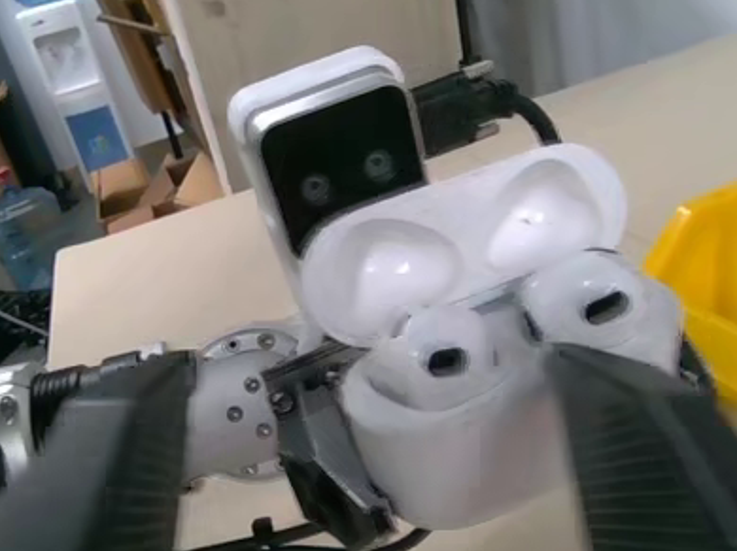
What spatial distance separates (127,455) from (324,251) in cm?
5.7

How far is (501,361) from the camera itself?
11.8 cm

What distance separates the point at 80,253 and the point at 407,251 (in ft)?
2.26

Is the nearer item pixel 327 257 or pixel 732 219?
pixel 327 257

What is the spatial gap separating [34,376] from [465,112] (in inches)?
6.93

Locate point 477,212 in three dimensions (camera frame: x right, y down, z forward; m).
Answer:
(0.018, -0.010, 0.128)

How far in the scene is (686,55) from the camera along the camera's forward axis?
35.07 inches

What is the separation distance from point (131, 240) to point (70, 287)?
3.55 inches

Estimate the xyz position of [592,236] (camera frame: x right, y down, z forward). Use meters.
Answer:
(0.038, -0.006, 0.129)

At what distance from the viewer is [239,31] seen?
1221 millimetres

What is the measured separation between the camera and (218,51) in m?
1.22

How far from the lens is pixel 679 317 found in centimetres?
12.0

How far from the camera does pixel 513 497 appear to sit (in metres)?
0.12

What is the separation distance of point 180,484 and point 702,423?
6.2 centimetres

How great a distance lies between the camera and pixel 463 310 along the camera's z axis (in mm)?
121

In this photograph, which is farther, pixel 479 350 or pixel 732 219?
pixel 732 219

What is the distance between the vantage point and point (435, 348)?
0.384 ft

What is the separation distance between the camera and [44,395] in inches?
9.92

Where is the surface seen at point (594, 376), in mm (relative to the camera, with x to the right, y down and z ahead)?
(28, 13, 94)

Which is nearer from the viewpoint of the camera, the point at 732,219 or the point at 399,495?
the point at 399,495

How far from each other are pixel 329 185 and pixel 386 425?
0.10 metres
